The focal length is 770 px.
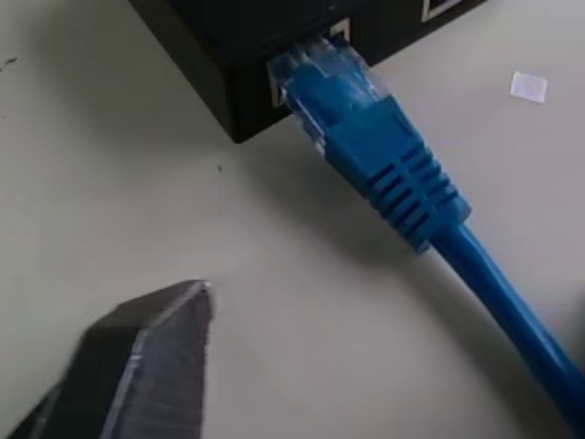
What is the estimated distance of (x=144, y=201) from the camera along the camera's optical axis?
0.11m

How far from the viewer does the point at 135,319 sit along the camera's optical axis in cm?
8.9

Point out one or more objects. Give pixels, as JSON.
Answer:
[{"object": "blue Ethernet cable", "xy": [399, 171]}]

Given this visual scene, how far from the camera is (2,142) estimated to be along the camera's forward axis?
120mm

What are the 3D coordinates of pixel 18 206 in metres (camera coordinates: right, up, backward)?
(-0.039, 0.002, -0.114)

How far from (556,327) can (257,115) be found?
51 millimetres

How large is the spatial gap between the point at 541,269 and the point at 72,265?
0.211 feet

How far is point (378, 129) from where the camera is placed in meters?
0.10

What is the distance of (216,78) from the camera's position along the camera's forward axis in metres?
0.10

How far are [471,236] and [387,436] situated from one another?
0.090ft

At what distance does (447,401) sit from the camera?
95mm

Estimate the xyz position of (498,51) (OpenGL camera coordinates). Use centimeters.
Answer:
(3.2, 2.6, -11.7)

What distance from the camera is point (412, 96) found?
0.12 meters

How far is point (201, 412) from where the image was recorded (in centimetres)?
9.5

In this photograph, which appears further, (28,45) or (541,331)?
(28,45)

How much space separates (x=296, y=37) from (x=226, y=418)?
0.05 m
